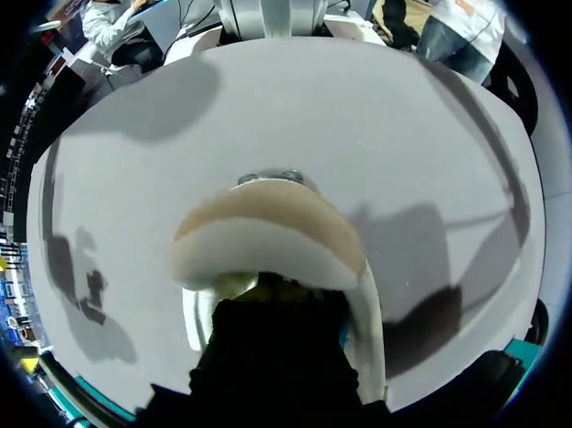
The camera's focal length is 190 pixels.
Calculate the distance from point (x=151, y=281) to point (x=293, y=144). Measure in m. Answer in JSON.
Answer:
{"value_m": 0.183}
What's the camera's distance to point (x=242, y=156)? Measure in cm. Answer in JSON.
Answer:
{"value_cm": 15.5}
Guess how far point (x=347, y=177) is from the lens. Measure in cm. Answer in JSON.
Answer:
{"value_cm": 15.2}
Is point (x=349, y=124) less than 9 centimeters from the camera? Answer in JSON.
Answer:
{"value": false}
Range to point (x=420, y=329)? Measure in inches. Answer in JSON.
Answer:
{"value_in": 5.3}
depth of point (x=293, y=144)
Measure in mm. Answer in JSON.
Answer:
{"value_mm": 156}
